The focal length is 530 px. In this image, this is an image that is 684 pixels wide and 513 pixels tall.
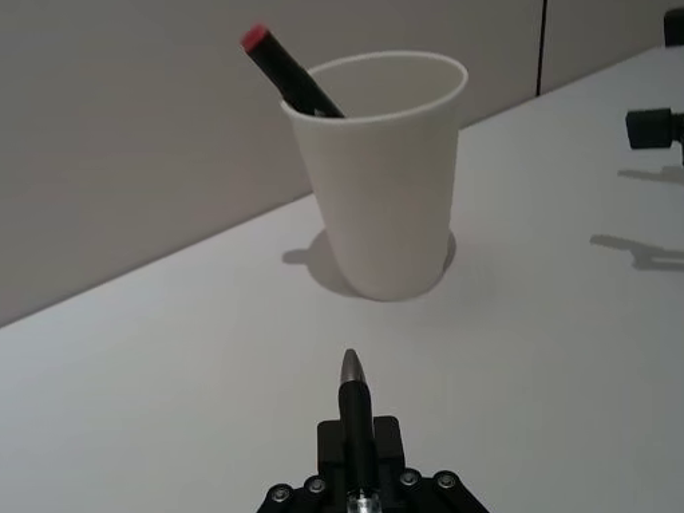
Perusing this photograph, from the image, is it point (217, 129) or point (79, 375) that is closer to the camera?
point (79, 375)

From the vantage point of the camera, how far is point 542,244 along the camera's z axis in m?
0.307

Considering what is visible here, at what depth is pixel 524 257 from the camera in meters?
0.299

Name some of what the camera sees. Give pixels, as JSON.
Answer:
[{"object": "pen", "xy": [355, 414]}]

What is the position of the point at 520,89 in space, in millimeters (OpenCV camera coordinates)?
(153, -144, 454)

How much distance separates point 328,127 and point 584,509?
0.175 meters

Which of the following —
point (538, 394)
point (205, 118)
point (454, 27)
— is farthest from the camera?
point (454, 27)

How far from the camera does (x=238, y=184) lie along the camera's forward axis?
0.360 meters

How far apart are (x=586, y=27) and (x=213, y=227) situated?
36.7cm

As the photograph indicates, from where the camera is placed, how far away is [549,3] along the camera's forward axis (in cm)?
42.6

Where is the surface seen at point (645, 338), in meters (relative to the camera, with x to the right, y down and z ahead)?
(0.144, 0.039, 0.249)

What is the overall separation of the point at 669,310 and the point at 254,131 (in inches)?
10.28

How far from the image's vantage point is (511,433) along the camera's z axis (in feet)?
0.716

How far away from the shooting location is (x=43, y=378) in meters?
0.264

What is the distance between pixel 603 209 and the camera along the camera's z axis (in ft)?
1.072

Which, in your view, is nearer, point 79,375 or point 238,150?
point 79,375

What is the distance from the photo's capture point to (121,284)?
318mm

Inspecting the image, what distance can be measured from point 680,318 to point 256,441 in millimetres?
210
